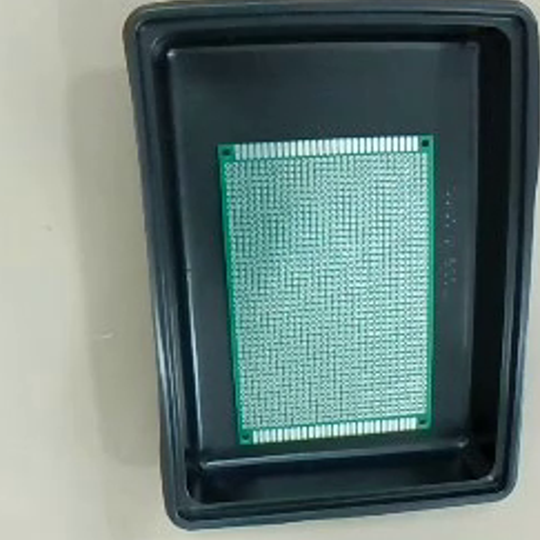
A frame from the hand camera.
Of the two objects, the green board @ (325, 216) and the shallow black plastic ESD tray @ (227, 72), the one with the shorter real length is the green board.
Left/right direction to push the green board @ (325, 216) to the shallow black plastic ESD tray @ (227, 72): left.
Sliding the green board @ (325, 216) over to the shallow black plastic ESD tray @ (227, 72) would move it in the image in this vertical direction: up.
